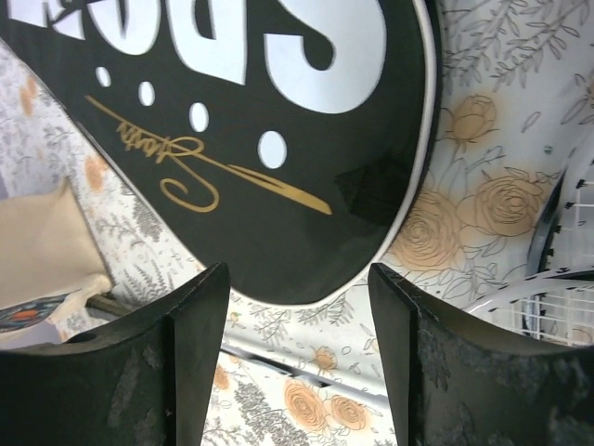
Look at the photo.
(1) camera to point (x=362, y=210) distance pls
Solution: 17.5 cm.
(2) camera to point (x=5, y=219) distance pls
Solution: 39.6 cm.
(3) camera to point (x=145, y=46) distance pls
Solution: 26.0 cm.
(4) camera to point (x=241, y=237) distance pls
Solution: 24.0 cm.
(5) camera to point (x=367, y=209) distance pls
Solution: 17.2 cm.
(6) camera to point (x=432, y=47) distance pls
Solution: 13.4 cm.
